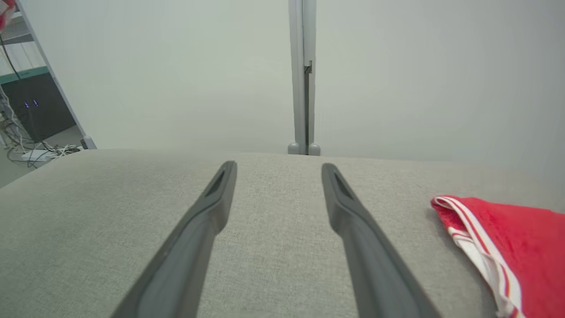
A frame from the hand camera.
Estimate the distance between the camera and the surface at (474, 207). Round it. 23cm
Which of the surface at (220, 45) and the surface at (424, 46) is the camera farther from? the surface at (220, 45)
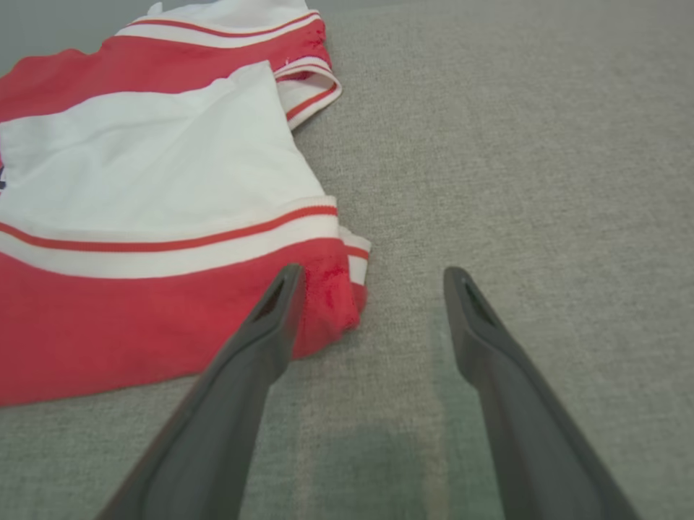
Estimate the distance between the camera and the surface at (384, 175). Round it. 16cm
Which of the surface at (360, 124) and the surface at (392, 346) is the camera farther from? the surface at (360, 124)
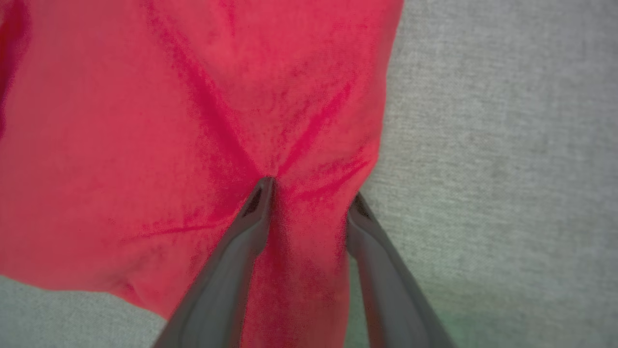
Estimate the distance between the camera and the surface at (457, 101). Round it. 9cm
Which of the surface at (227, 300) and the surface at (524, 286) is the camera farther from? the surface at (524, 286)
